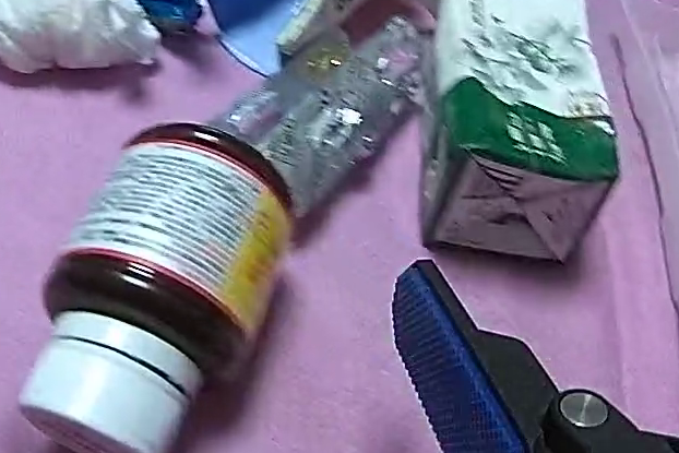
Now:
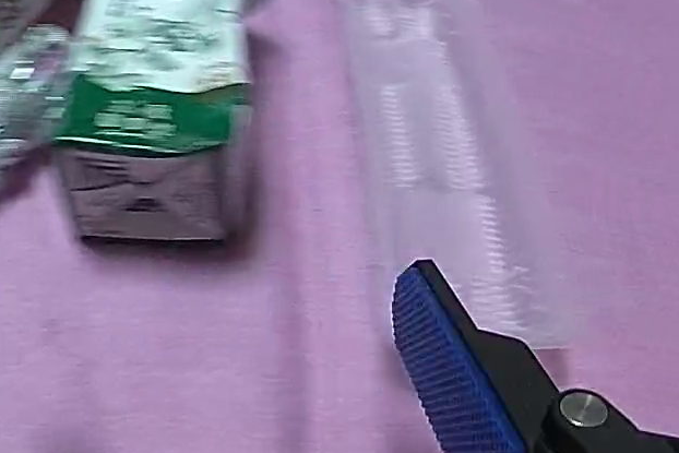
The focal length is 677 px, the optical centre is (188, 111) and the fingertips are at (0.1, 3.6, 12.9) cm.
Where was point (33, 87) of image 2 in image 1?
[387, 79]
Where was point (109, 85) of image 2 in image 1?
[498, 96]
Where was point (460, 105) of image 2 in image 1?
out of view
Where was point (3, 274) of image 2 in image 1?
[353, 270]
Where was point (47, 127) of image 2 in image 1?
[392, 122]
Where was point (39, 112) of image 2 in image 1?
[388, 106]
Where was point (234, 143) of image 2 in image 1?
[615, 174]
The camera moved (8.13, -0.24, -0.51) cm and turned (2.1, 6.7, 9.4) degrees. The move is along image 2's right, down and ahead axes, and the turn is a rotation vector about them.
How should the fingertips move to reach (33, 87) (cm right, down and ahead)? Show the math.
In image 1: (387, 79)
Lens distortion: small
Corrected for the turn = (387, 79) rotated by (-2.1, -6.7, -9.4) degrees = (298, 79)
Parallax in x = 298 − 33 = 265 px
Pixels from centre = 298 − 188 = 110 px
Depth = (focal length × move right − pixels from centre × move ahead) / parallax = (677 × 8.13 − 110 × (-0.51)) / 265 = (5504.01 − (-56.1)) / 265 = 5560.11 / 265 = 21.0 cm
Right of the camera = (x − centre x) × depth / focal length = (33 − 188) × 21.0 / 677 = -4.8 cm
Down from the camera = (y − centre y) × depth / focal length = (87 − 111) × 21.0 / 677 = -0.7 cm
From the fingertips = (right, down, depth) − fingertips = (-4.8, -0.7, 21.0) − (0.1, 3.6, 12.9) = (-4.9, -4.3, 8.1) cm
If I closed now, would that point be between the fingertips? no
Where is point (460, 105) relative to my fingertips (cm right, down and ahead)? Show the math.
In image 1: out of view, so can't triangulate
Estimated depth ≈ 22.6 cm
Right of the camera ≈ 9.6 cm
Down from the camera ≈ -0.2 cm
From the fingertips = (right, down, depth) − fingertips = (9.6, -0.2, 22.6) − (0.1, 3.6, 12.9) = (9.5, -3.8, 9.7) cm
If I closed now, would that point be between the fingertips? no
